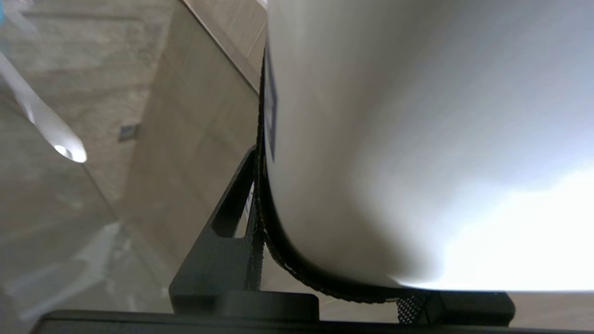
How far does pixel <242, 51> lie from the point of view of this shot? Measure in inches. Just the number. 28.5
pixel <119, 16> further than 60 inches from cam No.
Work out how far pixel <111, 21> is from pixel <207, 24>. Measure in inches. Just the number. 9.0
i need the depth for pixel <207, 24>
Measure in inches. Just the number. 28.4
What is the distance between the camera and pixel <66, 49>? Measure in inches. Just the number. 27.4
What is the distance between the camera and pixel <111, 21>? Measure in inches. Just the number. 28.0
